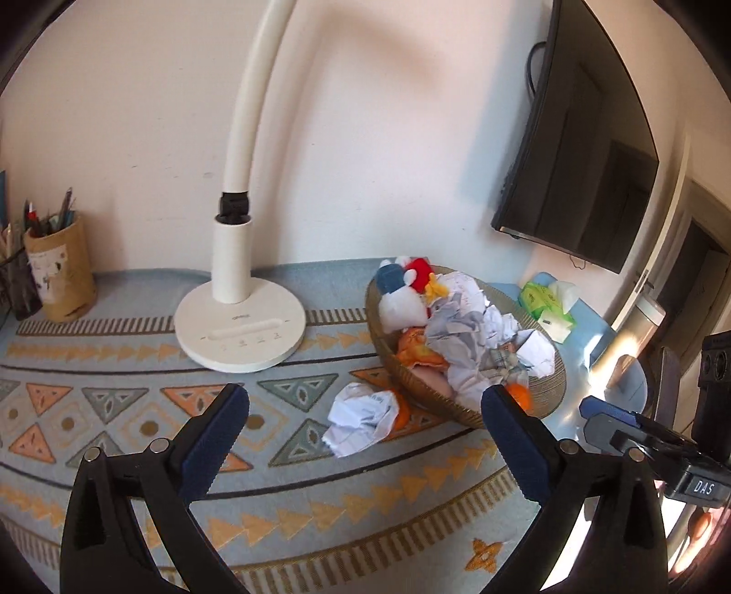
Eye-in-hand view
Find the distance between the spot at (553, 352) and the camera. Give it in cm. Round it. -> 29 cm
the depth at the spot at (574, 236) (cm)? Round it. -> 48 cm
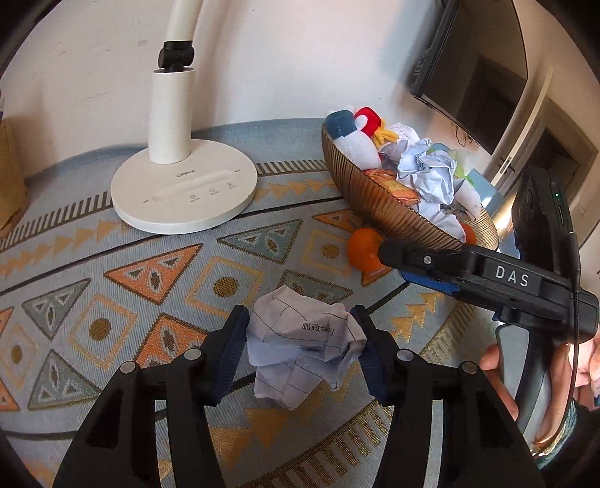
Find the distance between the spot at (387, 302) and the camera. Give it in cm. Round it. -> 19 cm
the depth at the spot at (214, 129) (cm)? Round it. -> 28 cm
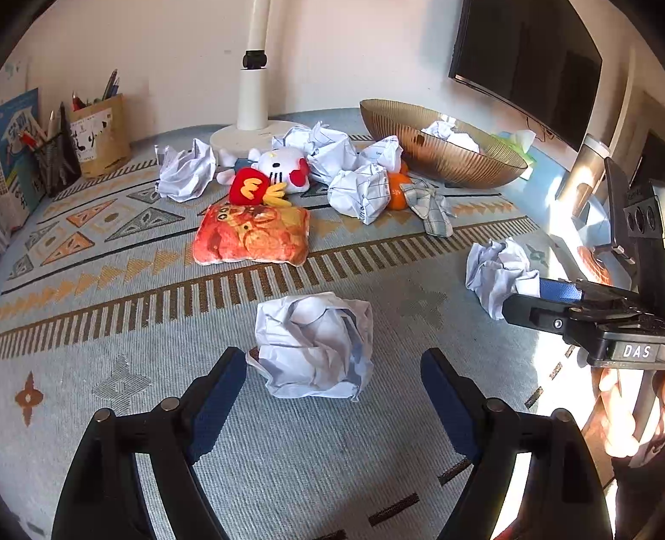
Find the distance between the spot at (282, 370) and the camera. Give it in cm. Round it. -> 10 cm
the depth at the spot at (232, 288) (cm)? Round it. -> 16 cm
